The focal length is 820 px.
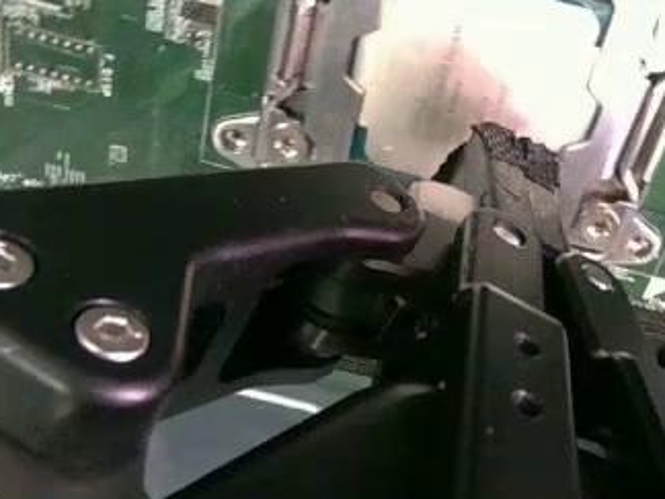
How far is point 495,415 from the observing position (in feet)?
0.252

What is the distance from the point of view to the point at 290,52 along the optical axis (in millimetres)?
164

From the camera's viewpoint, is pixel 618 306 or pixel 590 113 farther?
pixel 590 113

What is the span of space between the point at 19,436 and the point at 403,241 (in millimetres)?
56

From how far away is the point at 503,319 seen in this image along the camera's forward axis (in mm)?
93

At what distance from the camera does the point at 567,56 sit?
153mm

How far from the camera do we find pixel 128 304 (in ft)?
0.250

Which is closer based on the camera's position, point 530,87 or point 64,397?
point 64,397

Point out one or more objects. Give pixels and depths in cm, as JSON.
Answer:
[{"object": "cover", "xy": [315, 44], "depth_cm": 16.2}, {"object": "cpu", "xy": [468, 64], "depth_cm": 15.7}]

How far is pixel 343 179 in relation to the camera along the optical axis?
114 millimetres

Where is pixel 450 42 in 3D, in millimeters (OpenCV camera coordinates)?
(23, -40, 155)

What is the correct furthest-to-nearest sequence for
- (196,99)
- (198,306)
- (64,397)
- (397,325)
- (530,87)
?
(196,99)
(530,87)
(397,325)
(198,306)
(64,397)

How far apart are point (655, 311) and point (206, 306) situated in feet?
0.432

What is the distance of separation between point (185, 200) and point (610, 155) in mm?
103

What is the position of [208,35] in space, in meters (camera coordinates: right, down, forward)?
(-0.025, -0.044, 0.171)

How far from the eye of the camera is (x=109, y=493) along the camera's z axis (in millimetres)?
72

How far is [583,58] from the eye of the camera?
15.3cm

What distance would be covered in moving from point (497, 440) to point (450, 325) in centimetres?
2.4
